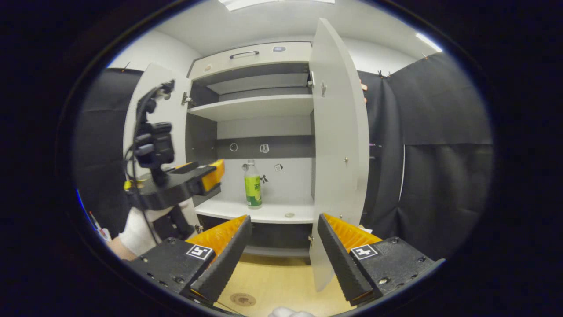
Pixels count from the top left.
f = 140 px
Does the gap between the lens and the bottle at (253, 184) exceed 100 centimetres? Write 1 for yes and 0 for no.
0
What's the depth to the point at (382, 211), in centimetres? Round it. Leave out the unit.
87
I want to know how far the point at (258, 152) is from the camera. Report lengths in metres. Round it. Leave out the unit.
0.69
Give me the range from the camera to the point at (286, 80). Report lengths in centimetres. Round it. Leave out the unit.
55
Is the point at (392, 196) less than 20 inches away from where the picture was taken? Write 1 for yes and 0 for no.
0
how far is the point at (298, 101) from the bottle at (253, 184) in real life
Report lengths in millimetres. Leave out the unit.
382
